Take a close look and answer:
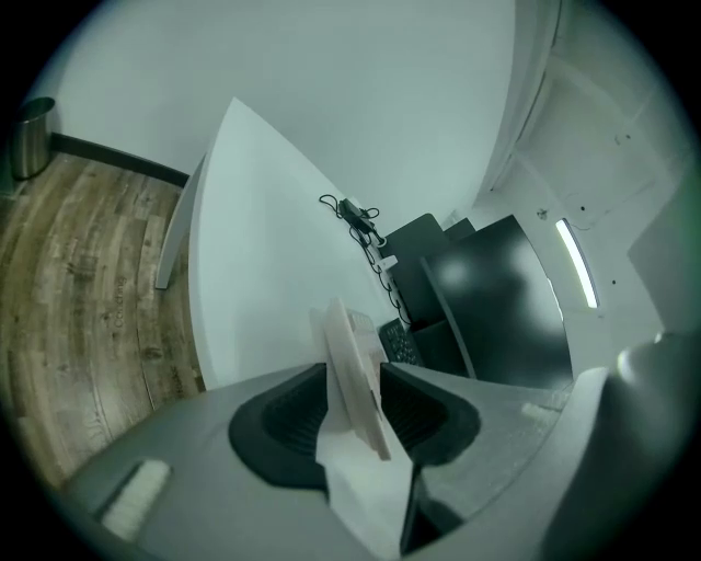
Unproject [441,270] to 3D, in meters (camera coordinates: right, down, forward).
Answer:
(0.223, -0.026, 0.375)

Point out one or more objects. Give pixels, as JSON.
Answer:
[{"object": "calculator", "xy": [356, 363]}]

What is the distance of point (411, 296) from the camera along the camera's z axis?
53.3 centimetres

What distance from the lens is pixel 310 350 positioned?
0.383 ft

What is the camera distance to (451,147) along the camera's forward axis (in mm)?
1047

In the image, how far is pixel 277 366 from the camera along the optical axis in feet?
0.285

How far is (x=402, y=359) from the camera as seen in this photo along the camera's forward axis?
254 millimetres

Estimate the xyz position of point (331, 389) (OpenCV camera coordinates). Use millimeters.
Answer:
(-16, 91, 123)

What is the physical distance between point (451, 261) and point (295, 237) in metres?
0.367

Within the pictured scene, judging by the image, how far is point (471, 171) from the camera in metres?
1.439

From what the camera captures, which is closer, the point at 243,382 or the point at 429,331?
the point at 243,382

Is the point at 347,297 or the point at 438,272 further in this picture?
the point at 438,272

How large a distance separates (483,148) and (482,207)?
1442 millimetres

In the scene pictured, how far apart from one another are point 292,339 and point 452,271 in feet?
1.282

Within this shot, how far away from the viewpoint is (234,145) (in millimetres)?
137

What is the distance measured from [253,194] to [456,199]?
2.453m

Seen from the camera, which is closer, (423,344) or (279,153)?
(279,153)

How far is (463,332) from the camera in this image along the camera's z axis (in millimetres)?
332
